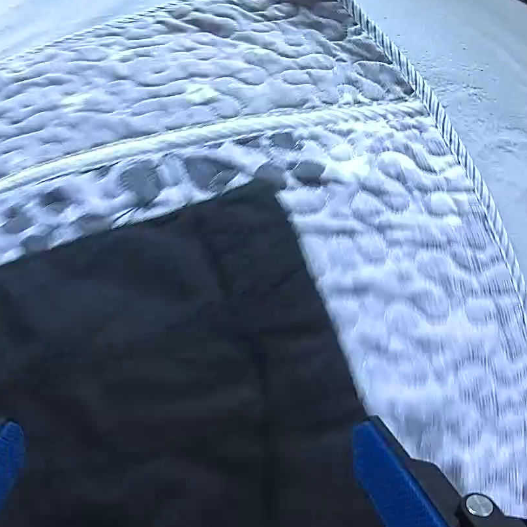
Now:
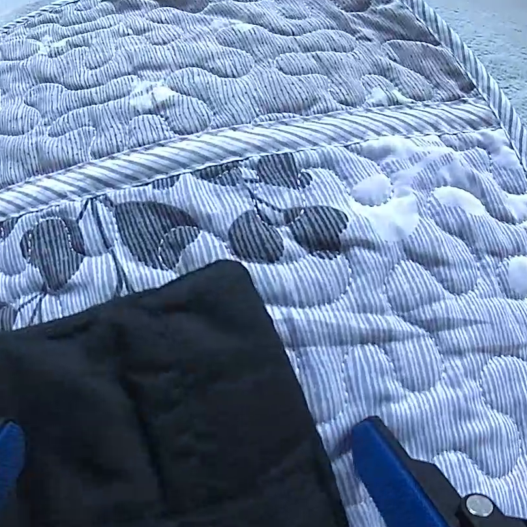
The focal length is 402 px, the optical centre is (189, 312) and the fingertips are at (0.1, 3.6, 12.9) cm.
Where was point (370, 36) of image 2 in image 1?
[345, 58]
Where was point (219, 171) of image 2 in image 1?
[248, 140]
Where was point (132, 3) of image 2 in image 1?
[179, 27]
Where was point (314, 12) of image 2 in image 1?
[307, 41]
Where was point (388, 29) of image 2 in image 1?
[357, 53]
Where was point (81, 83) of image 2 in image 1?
[149, 82]
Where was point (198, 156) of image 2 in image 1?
[235, 131]
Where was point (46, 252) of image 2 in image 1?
[136, 185]
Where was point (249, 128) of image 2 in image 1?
[266, 116]
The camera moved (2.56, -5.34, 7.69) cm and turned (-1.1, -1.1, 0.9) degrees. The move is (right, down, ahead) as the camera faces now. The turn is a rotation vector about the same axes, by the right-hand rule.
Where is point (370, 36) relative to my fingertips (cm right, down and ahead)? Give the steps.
In image 1: (345, 58)
Lens distortion: too large to triangulate
Depth ≈ 13.6 cm
Right of the camera ≈ 8.2 cm
Down from the camera ≈ -12.5 cm
Offset = (right, down, depth) − fingertips = (8.2, -12.5, 13.6) − (0.1, 3.6, 12.9) = (8.1, -16.1, 0.7) cm
If I closed now, would that point be between the fingertips? no
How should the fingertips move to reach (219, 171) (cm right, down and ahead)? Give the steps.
In image 1: (248, 140)
Lens distortion: too large to triangulate
Depth ≈ 13.5 cm
Right of the camera ≈ 1.0 cm
Down from the camera ≈ -5.0 cm
Offset = (right, down, depth) − fingertips = (1.0, -5.0, 13.5) − (0.1, 3.6, 12.9) = (0.9, -8.6, 0.6) cm
If I closed now, would that point be between the fingertips? no
